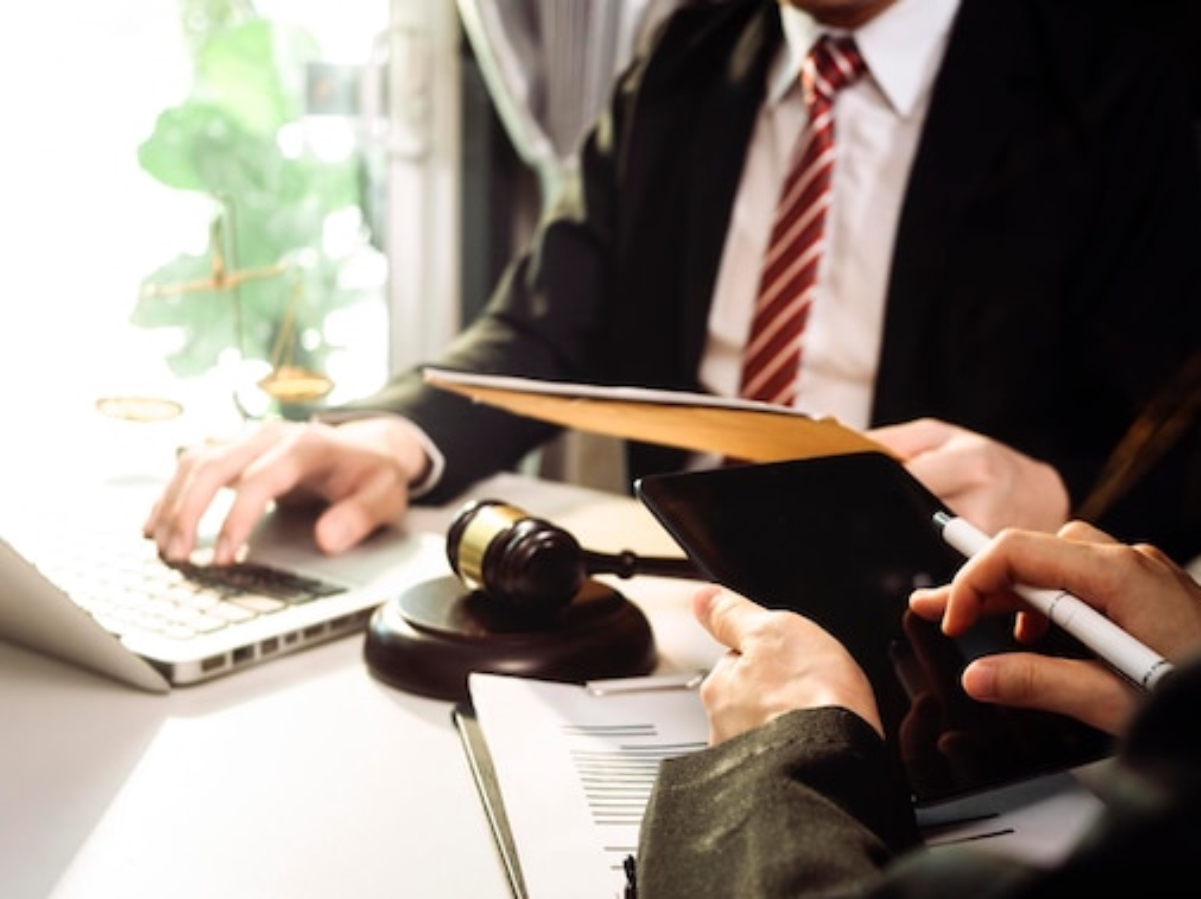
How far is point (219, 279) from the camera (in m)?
1.414
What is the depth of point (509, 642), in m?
0.966
